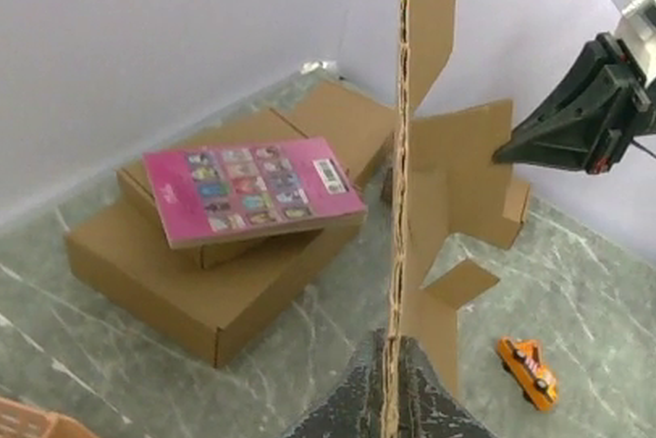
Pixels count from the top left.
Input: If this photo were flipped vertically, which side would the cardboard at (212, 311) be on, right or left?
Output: left
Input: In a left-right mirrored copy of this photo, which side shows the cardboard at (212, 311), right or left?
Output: right
